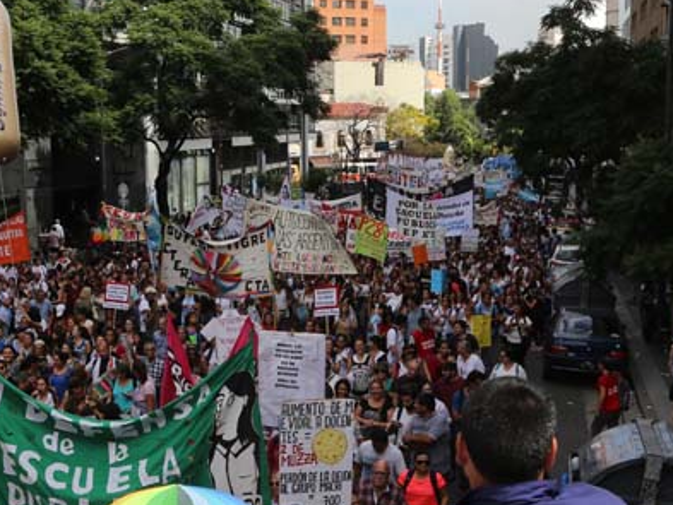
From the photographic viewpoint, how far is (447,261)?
27.2m

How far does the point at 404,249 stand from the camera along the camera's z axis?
23446 millimetres

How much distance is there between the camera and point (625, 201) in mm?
23946

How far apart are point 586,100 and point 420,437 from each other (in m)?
30.6

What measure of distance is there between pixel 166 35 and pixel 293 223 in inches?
1126

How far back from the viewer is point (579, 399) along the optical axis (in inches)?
782

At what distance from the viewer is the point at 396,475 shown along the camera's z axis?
399 inches

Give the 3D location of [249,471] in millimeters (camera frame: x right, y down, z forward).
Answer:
(-607, 1528, 8039)

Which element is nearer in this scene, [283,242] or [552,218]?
[283,242]

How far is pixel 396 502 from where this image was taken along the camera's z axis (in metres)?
9.51

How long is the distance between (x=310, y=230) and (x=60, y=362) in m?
5.16

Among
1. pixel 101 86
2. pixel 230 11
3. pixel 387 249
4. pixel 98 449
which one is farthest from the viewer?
pixel 230 11

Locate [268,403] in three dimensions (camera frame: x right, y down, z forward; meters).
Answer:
(-0.66, 1.46, 11.24)

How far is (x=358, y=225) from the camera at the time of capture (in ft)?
72.7

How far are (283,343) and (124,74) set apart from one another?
119 ft

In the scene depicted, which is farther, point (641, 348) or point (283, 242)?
point (641, 348)

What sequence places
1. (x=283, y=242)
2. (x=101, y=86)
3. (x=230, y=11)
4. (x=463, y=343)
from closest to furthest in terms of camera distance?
(x=463, y=343) → (x=283, y=242) → (x=101, y=86) → (x=230, y=11)

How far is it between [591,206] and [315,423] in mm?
25063

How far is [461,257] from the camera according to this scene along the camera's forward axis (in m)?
27.6

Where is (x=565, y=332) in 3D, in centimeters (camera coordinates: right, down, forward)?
(404, 143, 2112)

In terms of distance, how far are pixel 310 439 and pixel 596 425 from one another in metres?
6.76

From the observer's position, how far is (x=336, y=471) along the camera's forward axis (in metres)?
8.87

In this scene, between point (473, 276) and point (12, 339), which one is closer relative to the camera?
point (12, 339)
